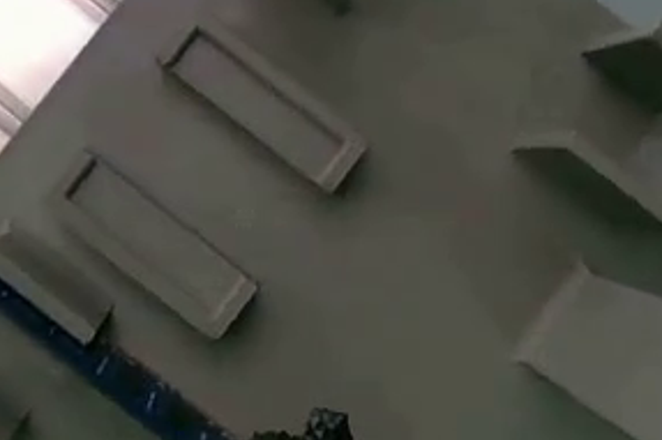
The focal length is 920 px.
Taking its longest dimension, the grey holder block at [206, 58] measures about 5.5 cm.
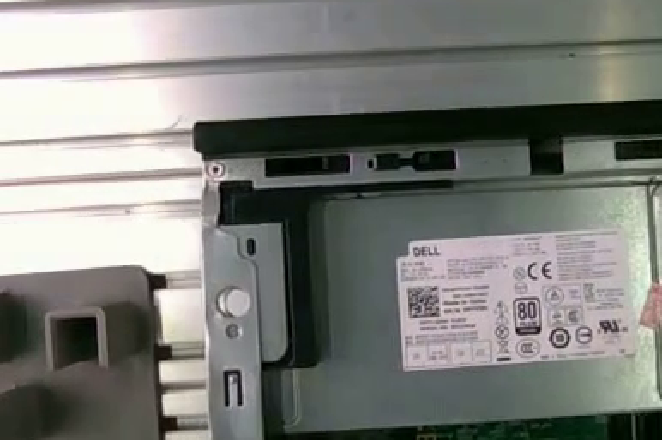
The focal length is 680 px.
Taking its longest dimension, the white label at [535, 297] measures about 7.6 cm.
